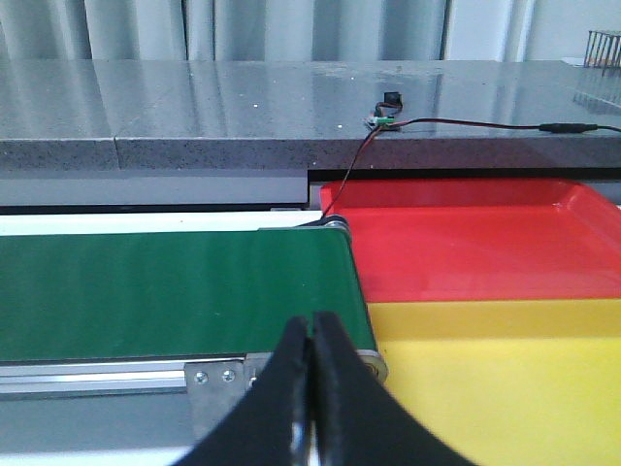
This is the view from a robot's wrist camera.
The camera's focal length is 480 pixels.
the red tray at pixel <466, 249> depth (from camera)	51.6 cm
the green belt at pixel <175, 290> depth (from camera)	32.7 cm
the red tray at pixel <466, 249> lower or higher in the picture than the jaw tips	higher
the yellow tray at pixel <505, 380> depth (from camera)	34.4 cm
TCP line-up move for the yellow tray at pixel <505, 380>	right: 13.7 cm, down: 15.5 cm
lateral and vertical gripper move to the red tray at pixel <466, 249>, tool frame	right: 16.5 cm, down: 13.7 cm
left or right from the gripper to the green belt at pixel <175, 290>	left
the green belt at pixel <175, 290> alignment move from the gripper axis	left: 9.5 cm, down: 8.8 cm
